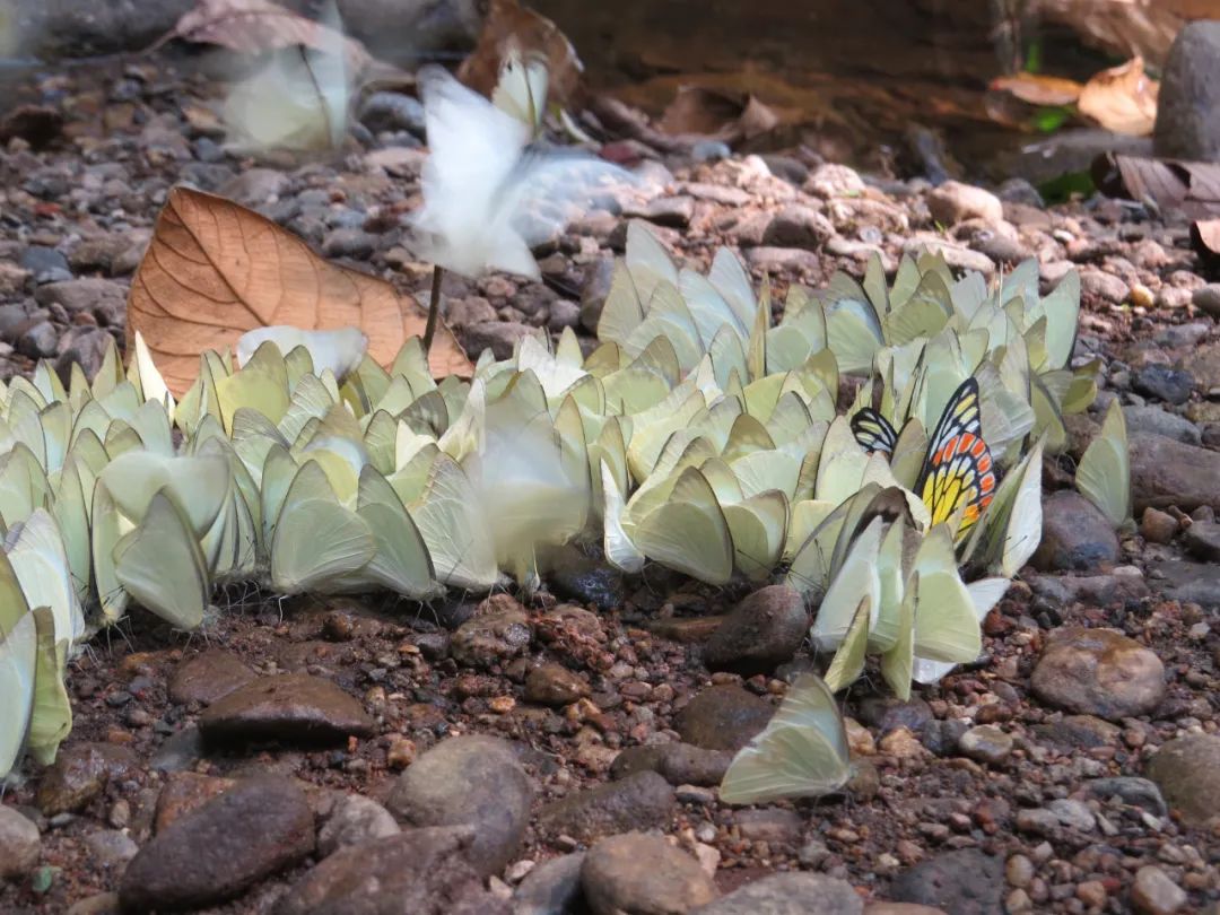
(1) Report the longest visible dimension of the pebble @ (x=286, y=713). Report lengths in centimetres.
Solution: 4.1
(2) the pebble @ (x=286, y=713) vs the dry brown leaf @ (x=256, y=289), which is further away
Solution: dry brown leaf
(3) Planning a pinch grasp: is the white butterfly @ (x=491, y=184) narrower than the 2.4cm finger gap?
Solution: no
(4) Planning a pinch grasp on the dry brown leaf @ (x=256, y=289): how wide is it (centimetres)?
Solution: 6.4
